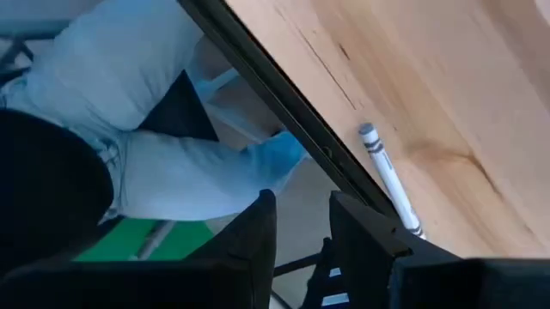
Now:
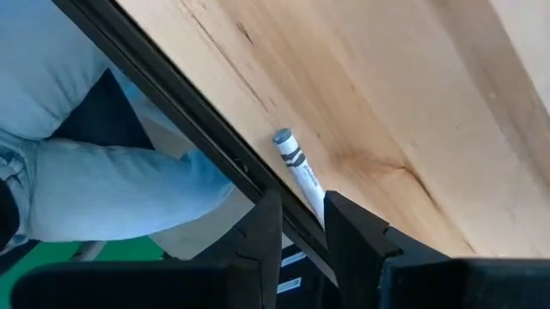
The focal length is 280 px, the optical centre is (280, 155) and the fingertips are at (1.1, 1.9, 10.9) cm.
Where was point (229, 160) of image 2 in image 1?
[318, 147]
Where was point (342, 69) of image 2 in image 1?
[420, 79]
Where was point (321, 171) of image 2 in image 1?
[396, 157]
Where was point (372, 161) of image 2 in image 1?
[440, 150]
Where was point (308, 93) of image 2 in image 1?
[390, 97]
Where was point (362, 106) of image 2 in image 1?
[434, 106]
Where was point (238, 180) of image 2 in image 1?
[325, 164]
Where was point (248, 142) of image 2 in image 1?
[337, 133]
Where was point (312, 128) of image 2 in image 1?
[391, 123]
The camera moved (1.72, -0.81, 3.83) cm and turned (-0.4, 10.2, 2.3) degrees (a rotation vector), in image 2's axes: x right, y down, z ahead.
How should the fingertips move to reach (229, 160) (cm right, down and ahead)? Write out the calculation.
Match in image 1: (318, 147)
Lens distortion: small
Without the rotation = (318, 147) rotated by (0.4, -10.2, -2.3) degrees = (268, 145)
Disparity in x = 268 - 229 = 39 px
Pixels from centre = 268 - 280 = -12 px
Depth = (focal length * move right - pixels from centre * move ahead) / disparity = (280 * 1.72 - (-12) * 3.83) / 39 = (481.6 - (-45.96)) / 39 = 527.56 / 39 = 13.5 cm
Right of the camera = (x - centre x) * depth / focal length = (229 - 280) * 13.5 / 280 = -2.5 cm
Down from the camera = (y - centre y) * depth / focal length = (160 - 155) * 13.5 / 280 = 0.2 cm
Offset = (right, down, depth) - fingertips = (-2.5, 0.2, 13.5) - (1.1, 1.9, 10.9) = (-3.6, -1.7, 2.6) cm
Between the fingers? no
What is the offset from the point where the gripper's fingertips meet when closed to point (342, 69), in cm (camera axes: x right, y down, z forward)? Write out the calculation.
Match in image 1: (420, 79)
Lens distortion: small
Without the rotation = (420, 79) rotated by (0.4, -10.2, -2.3) degrees = (360, 78)
Disparity in x = 360 - 342 = 18 px
Pixels from centre = 360 - 280 = 80 px
Depth = (focal length * move right - pixels from centre * move ahead) / disparity = (280 * 1.72 - 80 * 3.83) / 18 = (481.6 - 306.4) / 18 = 175.2 / 18 = 9.7 cm
Right of the camera = (x - centre x) * depth / focal length = (342 - 280) * 9.7 / 280 = 2.1 cm
Down from the camera = (y - centre y) * depth / focal length = (69 - 155) * 9.7 / 280 = -3.0 cm
Offset = (right, down, depth) - fingertips = (2.1, -3.0, 9.7) - (1.1, 1.9, 10.9) = (1.0, -4.9, -1.2) cm
Between the fingers? no
